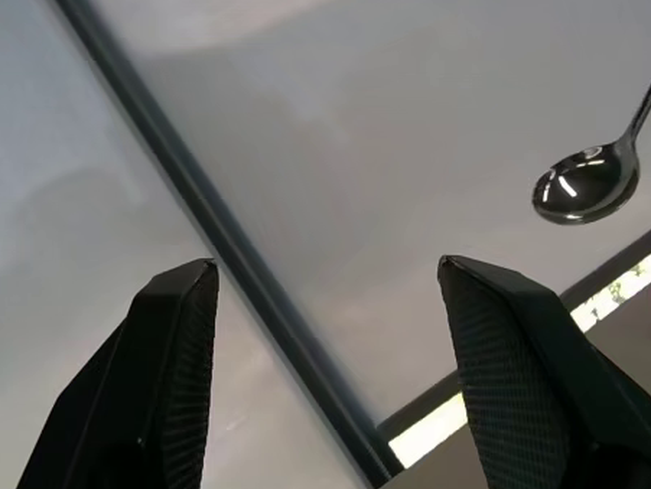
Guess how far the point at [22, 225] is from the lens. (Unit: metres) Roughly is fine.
About 0.73 metres.
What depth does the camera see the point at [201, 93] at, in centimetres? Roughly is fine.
Roughly 77 centimetres from the viewpoint.
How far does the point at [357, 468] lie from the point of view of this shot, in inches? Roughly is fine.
Estimated at 32 inches.
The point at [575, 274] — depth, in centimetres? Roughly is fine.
Looks like 86 centimetres.
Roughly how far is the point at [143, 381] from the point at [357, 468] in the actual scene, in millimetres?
roughly 799 millimetres
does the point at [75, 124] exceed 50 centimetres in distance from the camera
Yes
